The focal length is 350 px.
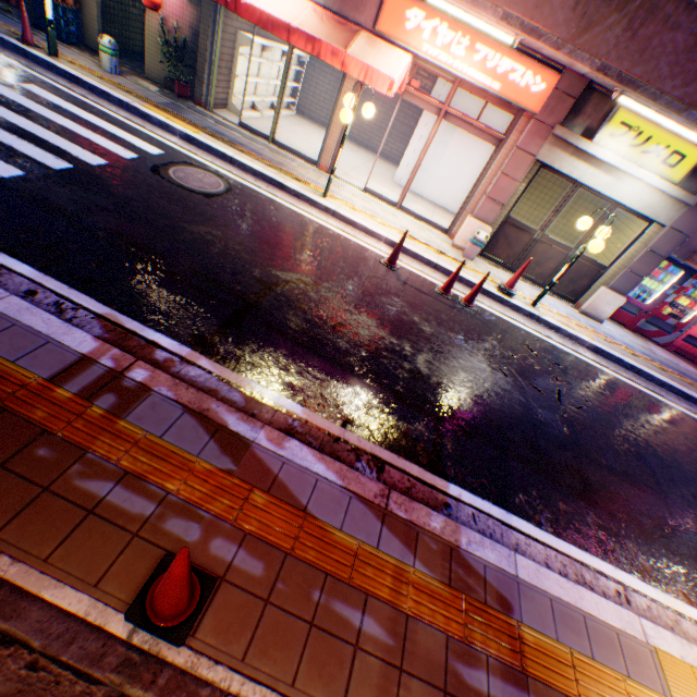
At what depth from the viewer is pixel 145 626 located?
81.9 inches

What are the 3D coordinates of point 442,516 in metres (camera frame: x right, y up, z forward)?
(0.92, -1.65, 3.41)

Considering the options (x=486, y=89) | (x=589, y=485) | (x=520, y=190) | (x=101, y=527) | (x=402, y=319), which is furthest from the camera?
(x=520, y=190)

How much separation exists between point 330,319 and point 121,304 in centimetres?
274

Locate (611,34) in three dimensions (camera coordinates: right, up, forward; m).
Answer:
(4.59, 5.49, 6.09)

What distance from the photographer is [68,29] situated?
9.60m

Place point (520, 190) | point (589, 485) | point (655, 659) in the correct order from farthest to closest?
point (520, 190)
point (589, 485)
point (655, 659)

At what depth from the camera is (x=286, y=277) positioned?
229 inches

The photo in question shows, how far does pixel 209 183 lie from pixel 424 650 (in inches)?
321

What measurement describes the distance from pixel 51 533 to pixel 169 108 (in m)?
10.5

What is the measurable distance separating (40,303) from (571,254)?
1079 centimetres

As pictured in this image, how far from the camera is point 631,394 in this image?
7617mm

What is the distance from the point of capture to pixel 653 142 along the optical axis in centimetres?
737

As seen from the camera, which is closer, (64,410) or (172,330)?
(64,410)

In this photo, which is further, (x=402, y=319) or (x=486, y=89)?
(x=486, y=89)

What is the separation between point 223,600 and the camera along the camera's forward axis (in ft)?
7.63

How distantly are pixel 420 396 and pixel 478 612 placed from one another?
99.4 inches

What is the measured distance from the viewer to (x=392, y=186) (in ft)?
39.3

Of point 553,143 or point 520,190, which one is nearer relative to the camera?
point 553,143

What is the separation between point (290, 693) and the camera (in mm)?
2127

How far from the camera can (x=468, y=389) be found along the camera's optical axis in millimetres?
5480

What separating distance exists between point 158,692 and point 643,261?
450 inches

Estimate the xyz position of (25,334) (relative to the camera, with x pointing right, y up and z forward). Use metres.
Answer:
(-2.91, 0.12, 3.14)
